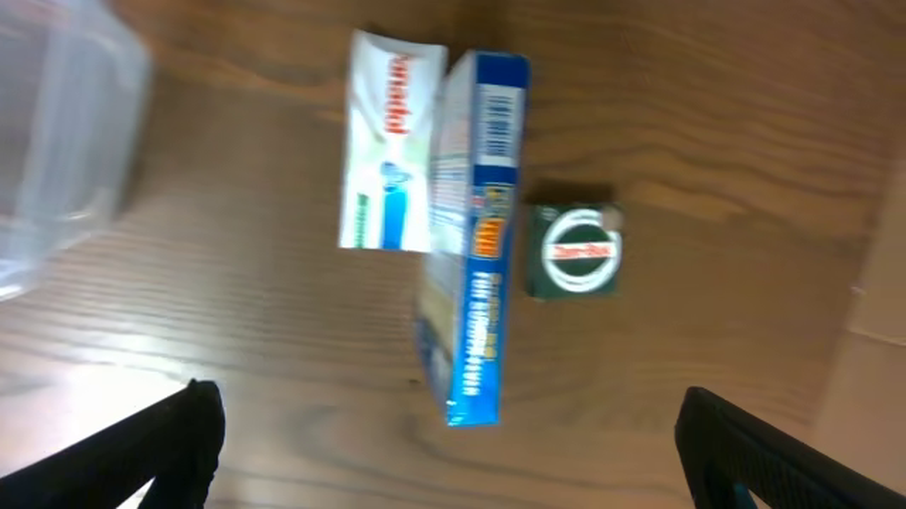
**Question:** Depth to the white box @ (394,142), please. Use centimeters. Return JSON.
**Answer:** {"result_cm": 25.6}

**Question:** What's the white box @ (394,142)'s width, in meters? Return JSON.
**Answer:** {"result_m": 0.047}

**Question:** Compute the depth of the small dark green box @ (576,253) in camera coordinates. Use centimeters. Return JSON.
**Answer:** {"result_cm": 30.5}

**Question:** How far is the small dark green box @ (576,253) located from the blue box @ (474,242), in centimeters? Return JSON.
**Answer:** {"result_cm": 12.6}

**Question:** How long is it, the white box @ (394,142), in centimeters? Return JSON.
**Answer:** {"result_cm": 11.7}

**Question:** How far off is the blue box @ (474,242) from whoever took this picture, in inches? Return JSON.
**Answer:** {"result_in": 8.0}

